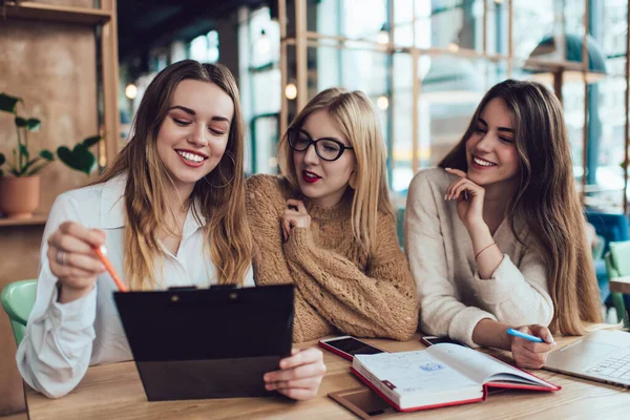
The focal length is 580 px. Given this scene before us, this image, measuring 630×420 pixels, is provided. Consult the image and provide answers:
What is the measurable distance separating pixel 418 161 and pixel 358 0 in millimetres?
1665

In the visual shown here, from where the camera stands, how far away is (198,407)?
1157mm

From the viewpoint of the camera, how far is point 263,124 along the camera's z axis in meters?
8.05

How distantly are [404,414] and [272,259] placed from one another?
2.53 feet

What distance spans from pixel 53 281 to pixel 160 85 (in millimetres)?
600

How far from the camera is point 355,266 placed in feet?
5.97

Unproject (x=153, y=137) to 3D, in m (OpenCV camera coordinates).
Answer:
(-0.44, -0.20, 1.57)

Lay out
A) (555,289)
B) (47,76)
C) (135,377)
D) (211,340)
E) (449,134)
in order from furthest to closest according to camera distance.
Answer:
1. (449,134)
2. (47,76)
3. (555,289)
4. (135,377)
5. (211,340)

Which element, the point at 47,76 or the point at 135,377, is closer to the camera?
the point at 135,377

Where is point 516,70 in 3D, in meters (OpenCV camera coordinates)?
(2.25, -1.55, 6.49)

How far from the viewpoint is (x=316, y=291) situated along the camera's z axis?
1.77 m

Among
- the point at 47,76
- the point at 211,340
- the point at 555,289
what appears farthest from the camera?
the point at 47,76

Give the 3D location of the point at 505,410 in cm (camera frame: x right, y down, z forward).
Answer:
(38, 40, 117)

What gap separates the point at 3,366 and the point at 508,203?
2673mm

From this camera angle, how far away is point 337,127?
1.88m

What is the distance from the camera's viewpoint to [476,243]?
183 centimetres

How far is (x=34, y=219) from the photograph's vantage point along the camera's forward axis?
291 cm

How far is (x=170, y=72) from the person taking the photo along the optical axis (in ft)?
5.17

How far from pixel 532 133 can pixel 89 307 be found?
1435 mm

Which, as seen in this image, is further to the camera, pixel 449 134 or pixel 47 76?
pixel 449 134

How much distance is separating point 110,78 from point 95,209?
1.98 metres

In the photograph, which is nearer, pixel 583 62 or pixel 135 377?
pixel 135 377

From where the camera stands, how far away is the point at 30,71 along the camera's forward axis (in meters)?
3.12
